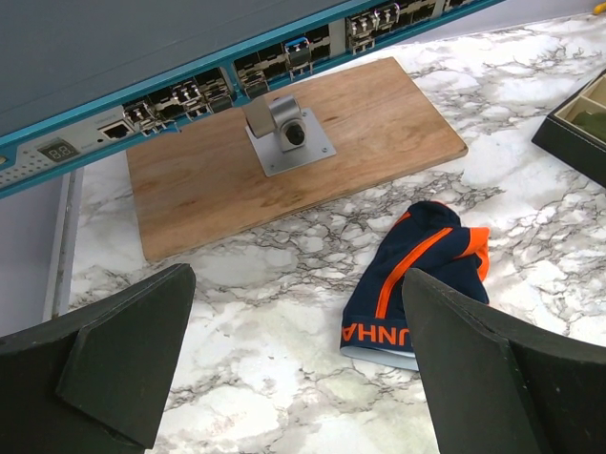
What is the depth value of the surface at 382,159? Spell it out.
Five hundred two millimetres
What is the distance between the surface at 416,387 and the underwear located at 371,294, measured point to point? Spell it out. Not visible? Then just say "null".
One hundred millimetres
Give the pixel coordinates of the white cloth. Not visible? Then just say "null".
null
